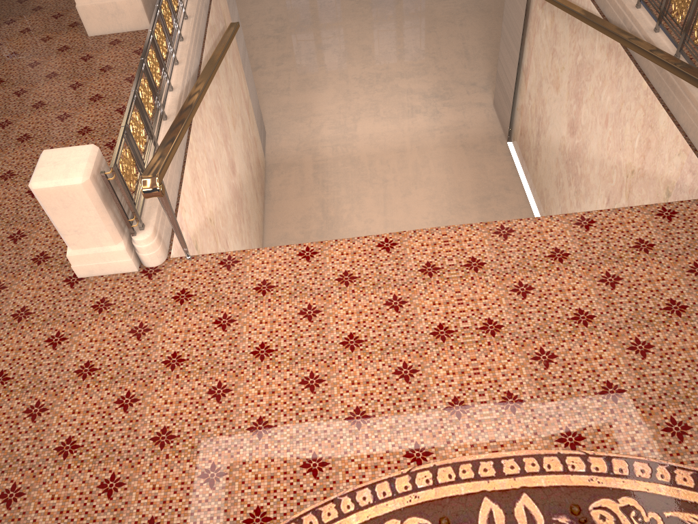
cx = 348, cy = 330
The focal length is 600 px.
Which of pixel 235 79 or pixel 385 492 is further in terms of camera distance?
pixel 235 79

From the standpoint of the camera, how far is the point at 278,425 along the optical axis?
3.46 meters

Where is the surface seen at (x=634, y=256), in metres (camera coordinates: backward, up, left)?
(-3.98, 0.49, -1.89)

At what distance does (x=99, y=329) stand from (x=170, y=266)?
0.67 m

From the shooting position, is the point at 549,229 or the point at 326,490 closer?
the point at 326,490

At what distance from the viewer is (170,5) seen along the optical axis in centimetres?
556

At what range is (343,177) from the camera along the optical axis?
30.9ft

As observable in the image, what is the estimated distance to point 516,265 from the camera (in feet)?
13.2

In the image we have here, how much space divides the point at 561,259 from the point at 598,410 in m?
1.15

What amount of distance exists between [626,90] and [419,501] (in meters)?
4.50

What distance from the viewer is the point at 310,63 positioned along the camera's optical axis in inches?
456

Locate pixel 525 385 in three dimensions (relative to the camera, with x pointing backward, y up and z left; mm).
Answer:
(-3469, -316, -1018)

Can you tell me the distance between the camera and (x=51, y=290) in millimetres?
4287

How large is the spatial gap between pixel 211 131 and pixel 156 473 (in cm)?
400

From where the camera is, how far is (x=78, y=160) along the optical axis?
3.82 metres

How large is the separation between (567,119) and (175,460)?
605 cm

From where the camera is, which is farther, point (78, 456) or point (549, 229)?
point (549, 229)

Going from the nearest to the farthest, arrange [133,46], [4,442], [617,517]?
[617,517], [4,442], [133,46]

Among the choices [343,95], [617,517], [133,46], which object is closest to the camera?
[617,517]

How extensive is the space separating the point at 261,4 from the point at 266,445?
12.7m

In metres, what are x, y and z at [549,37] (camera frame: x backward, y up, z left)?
(-7.37, 3.60, -2.46)

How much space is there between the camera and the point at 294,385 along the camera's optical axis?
3.61 metres

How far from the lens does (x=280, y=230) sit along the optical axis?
28.9ft
